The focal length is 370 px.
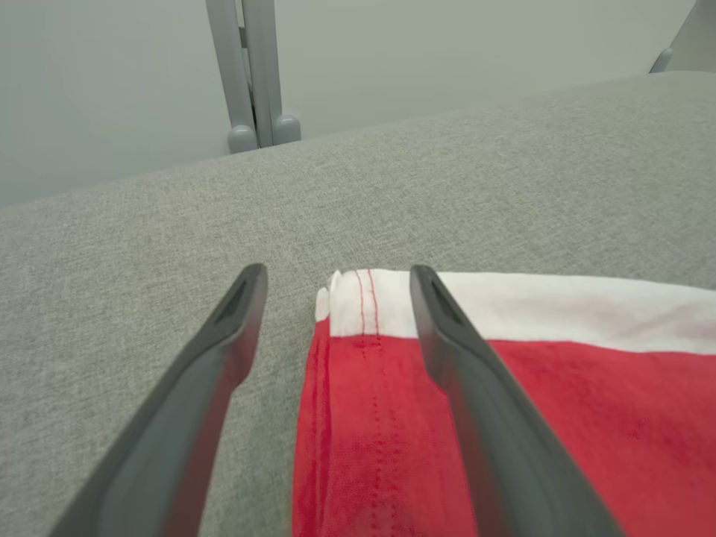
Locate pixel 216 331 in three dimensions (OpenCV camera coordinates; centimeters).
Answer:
(-3.0, 1.3, 7.6)

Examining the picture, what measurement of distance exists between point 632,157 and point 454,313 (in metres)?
0.238

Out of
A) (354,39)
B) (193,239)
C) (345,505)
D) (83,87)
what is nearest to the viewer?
(345,505)

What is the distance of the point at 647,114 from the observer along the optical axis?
0.988 ft

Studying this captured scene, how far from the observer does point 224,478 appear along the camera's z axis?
105mm

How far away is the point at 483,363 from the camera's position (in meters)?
0.076

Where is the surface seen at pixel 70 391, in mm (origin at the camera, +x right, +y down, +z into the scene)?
(-99, 43, 116)

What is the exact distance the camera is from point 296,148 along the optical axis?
239mm

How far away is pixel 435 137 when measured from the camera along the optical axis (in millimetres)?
253

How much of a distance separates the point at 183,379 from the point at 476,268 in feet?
0.437

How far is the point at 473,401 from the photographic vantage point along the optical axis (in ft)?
0.233

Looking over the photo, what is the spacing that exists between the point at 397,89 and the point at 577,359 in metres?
0.543

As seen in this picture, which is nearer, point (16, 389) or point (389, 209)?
point (16, 389)

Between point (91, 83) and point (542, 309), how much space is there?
48.5 cm

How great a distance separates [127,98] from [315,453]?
0.466 meters

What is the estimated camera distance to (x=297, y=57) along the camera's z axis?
46.4 centimetres

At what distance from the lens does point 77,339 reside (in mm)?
129

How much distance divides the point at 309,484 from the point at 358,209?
12.8 centimetres

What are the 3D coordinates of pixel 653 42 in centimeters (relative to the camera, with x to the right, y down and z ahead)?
(64.4, -49.3, 79.2)

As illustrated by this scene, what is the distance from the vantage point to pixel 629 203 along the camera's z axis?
0.682 feet

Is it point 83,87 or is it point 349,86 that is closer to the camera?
point 83,87

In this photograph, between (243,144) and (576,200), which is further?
(243,144)

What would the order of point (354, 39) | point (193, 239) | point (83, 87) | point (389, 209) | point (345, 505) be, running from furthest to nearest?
point (354, 39) → point (83, 87) → point (389, 209) → point (193, 239) → point (345, 505)
